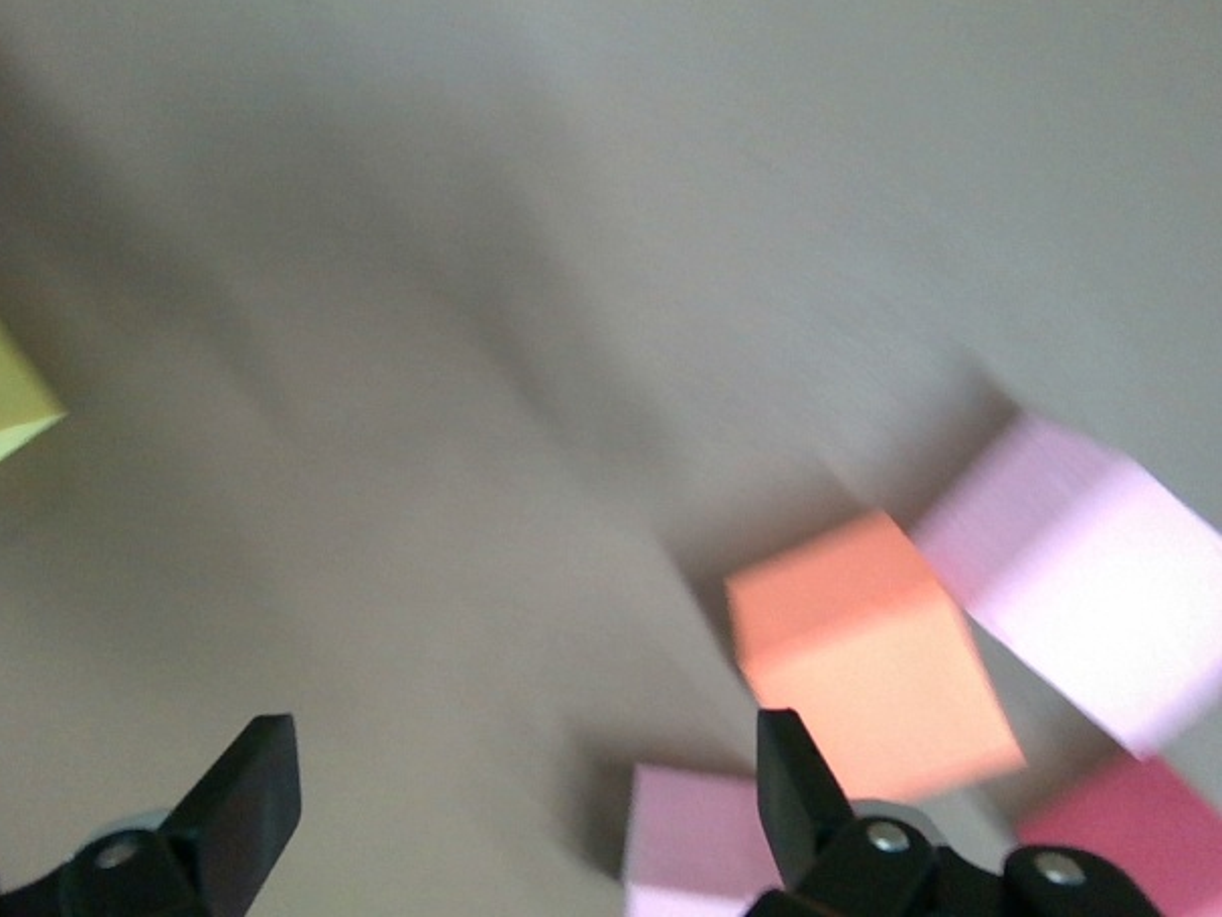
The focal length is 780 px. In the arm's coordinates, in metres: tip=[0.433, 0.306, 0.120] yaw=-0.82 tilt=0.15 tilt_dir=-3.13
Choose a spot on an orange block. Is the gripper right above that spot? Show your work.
Orange block: pixel (869, 653)
Going straight down, the gripper lands at: (582, 523)
Error right in the picture ≈ 0.088 m
Error up in the picture ≈ -0.017 m
Picture right, in the arm's axes = (cos(yaw), sin(yaw)) = (cos(-0.82), sin(-0.82)) = (0.682, -0.731)
Picture up, in the arm's axes = (-sin(yaw), cos(yaw)) = (0.731, 0.682)
Move = error right × picture right + error up × picture up = 0.088 × (0.682, -0.731) + (-0.017) × (0.731, 0.682) = (0.048, -0.076) m
New position = tip + move = (0.433, 0.306) + (0.048, -0.076) = (0.481, 0.230) m
Length of the move = √(0.048² + (-0.076)²) = 0.090 m
Lined up (within 0.02 m)? 0.090 ≥ 0.02, so no
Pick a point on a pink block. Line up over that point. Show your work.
Pink block: pixel (1081, 572)
Going straight down, the gripper lands at: (582, 523)
Error right in the picture ≈ 0.143 m
Error up in the picture ≈ 0.008 m (measured parallel to the ground, though from here the point appears below the landing spot)
Picture right, in the arm's axes = (cos(yaw), sin(yaw)) = (cos(-0.82), sin(-0.82)) = (0.682, -0.731)
Picture up, in the arm's axes = (-sin(yaw), cos(yaw)) = (0.731, 0.682)
Move = error right × picture right + error up × picture up = 0.143 × (0.682, -0.731) + 0.008 × (0.731, 0.682) = (0.103, -0.099) m
New position = tip + move = (0.433, 0.306) + (0.103, -0.099) = (0.536, 0.207) m
Length of the move = √(0.103² + (-0.099)²) = 0.143 m
Already lined up (within 0.02 m)? 0.143 ≥ 0.02, so no
